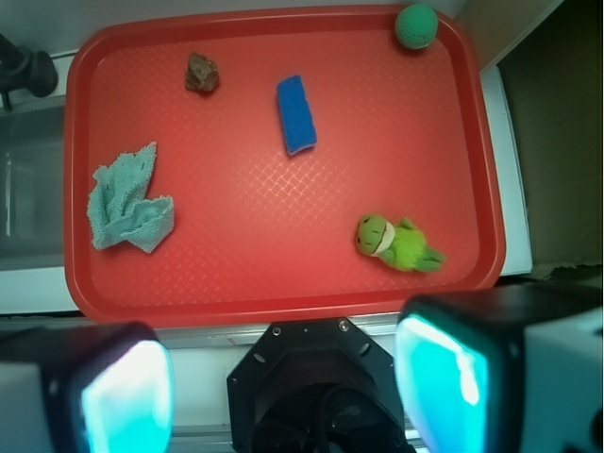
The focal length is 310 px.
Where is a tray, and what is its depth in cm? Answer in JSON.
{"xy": [284, 301], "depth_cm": 28.5}
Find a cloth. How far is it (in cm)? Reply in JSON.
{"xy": [127, 202], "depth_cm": 27.6}
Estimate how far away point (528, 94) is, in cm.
29.2
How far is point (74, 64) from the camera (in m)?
0.29
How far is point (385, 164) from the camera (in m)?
0.30
